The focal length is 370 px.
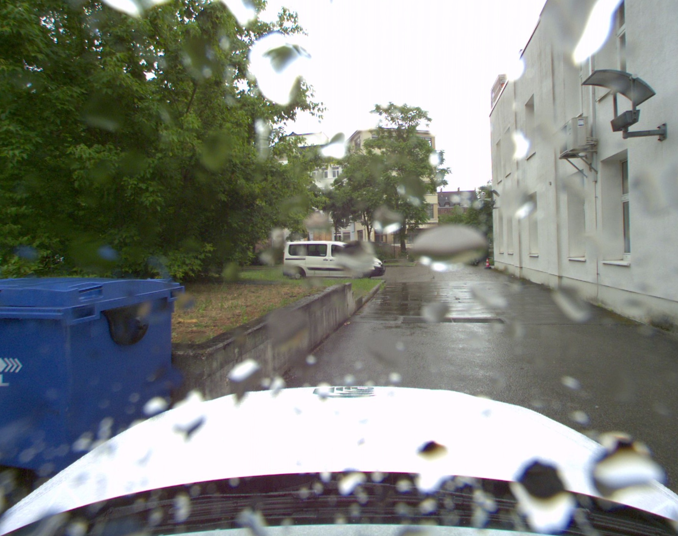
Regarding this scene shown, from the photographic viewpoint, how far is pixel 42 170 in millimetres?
6367

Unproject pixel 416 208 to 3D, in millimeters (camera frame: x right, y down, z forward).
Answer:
(6532, -4950, 31054)

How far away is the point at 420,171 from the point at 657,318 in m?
26.0

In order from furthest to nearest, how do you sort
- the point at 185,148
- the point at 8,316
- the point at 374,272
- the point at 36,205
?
1. the point at 374,272
2. the point at 36,205
3. the point at 185,148
4. the point at 8,316

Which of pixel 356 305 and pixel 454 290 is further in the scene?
pixel 454 290

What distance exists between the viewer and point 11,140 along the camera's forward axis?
485 centimetres

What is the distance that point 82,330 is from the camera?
7.06 ft

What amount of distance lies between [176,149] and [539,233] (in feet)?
39.9

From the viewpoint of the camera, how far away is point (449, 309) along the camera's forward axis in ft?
29.7

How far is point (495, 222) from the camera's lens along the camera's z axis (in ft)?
67.9

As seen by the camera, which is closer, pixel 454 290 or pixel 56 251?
pixel 56 251

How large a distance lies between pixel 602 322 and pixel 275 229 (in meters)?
8.08

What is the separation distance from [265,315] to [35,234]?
4.29 meters

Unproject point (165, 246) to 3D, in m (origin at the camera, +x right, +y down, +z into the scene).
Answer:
(-3.34, -0.42, 7.16)

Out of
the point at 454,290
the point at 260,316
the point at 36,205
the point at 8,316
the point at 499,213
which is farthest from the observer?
the point at 499,213

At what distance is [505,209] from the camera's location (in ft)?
59.5

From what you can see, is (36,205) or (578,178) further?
(578,178)

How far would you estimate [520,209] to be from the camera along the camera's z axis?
15300 millimetres

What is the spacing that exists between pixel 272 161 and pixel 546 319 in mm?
6921

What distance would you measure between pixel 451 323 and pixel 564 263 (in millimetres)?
5635

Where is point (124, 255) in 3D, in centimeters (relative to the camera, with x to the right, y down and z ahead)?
(-374, -22, 648)

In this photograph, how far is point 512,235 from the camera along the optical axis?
17798mm

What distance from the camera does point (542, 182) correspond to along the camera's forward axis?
1248 cm
